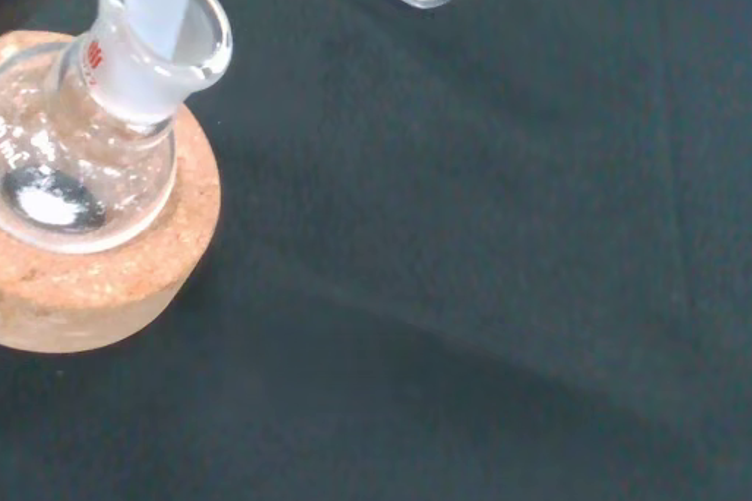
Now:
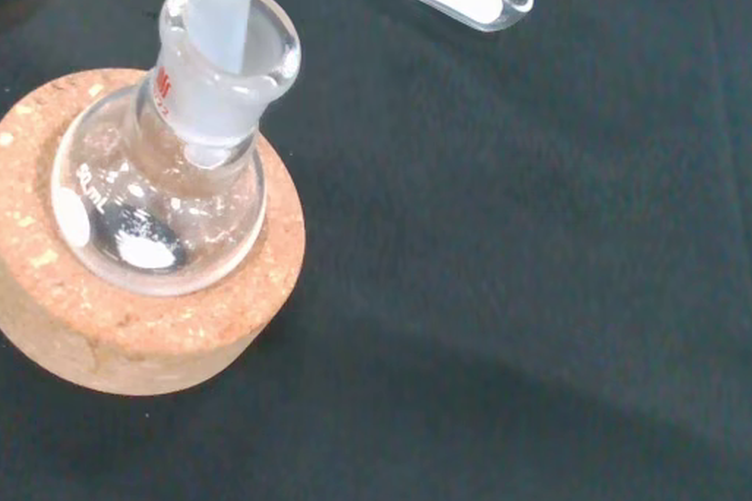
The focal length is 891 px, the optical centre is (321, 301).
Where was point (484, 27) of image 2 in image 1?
[420, 3]
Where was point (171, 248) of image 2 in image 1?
[81, 208]
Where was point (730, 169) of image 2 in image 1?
[665, 148]
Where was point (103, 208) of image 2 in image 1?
[14, 164]
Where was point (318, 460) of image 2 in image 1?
[234, 420]
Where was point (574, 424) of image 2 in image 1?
[495, 389]
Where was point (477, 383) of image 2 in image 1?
[399, 348]
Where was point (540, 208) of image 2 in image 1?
[471, 182]
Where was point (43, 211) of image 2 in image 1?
out of view
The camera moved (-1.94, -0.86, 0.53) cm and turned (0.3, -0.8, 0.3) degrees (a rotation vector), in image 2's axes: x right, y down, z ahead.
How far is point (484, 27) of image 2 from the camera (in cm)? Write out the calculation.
Match in image 1: (420, 3)
Lens distortion: small
Without the rotation = (420, 3) rotated by (-0.3, 0.8, -0.3) degrees = (431, 7)
Disparity in x = 431 − 484 = -53 px
Pixels from centre = 431 − 321 = 110 px
Depth = (focal length × move right − pixels from centre × move ahead) ÷ disparity = (891 × (-1.94) − 110 × 0.53) ÷ (-53) = (-1728.54 − 58.3) ÷ (-53) = -1786.84 ÷ (-53) = 33.7 cm
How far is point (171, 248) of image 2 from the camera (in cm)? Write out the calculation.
Match in image 1: (81, 208)
Lens distortion: small
Without the rotation = (81, 208) rotated by (-0.3, 0.8, -0.3) degrees = (94, 214)
Disparity in x = 94 − 171 = -77 px
Pixels from centre = 94 − 321 = -227 px
Depth = (focal length × move right − pixels from centre × move ahead) ÷ disparity = (891 × (-1.94) − (-227) × 0.53) ÷ (-77) = (-1728.54 − (-120.31)) ÷ (-77) = -1608.23 ÷ (-77) = 20.9 cm
